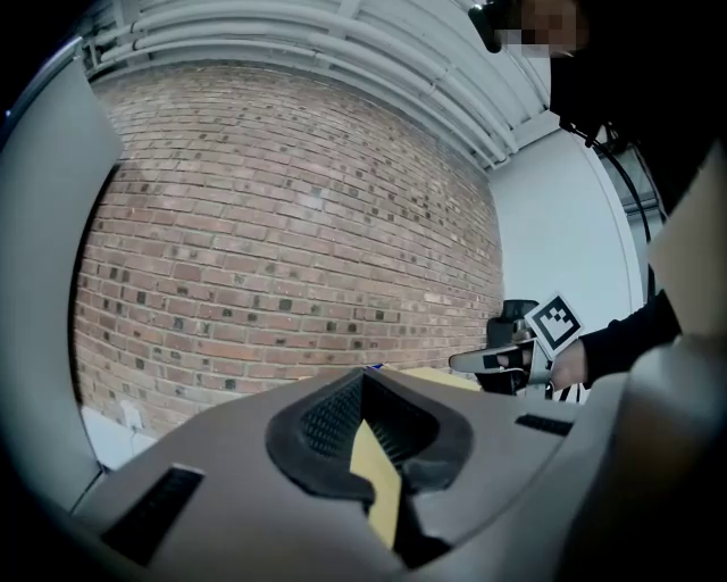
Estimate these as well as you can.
Input: whether the spot at <214, 312> is farther from the viewer than the spot at <425, 283>
True or false?
Output: false
Input: the spot at <404, 309> or the spot at <291, 334> nearer to camera
Use a full sentence.
Output: Between the spot at <291, 334> and the spot at <404, 309>, the nearer to the camera turns out to be the spot at <291, 334>.
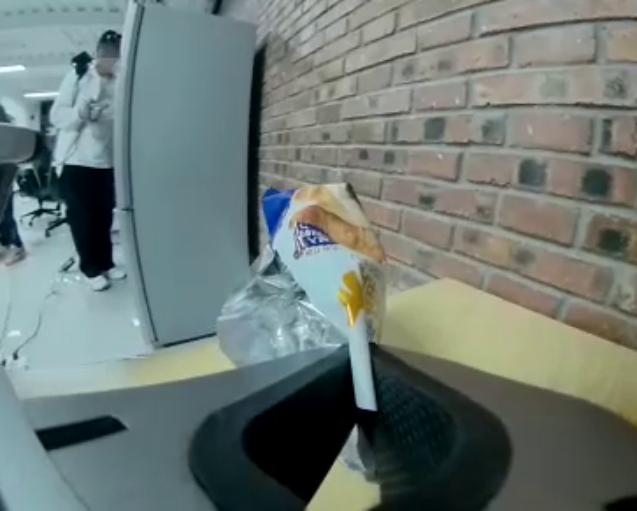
Input: whether the spot at <492, 259> is farther from the viewer than the spot at <529, 334>
True or false?
Output: true
Input: the spot at <132, 72> or the spot at <439, 311> nearer to camera
Use a full sentence.
Output: Between the spot at <439, 311> and the spot at <132, 72>, the nearer to the camera turns out to be the spot at <439, 311>.
